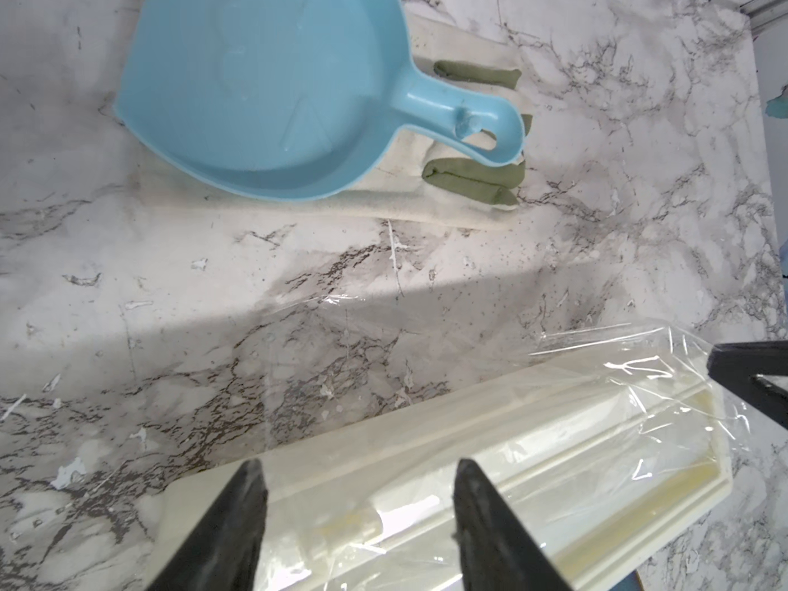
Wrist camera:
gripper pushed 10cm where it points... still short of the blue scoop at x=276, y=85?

yes

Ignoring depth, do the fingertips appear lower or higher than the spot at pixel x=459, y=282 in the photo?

lower

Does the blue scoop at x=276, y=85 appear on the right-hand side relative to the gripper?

no

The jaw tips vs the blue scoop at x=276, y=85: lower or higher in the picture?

lower

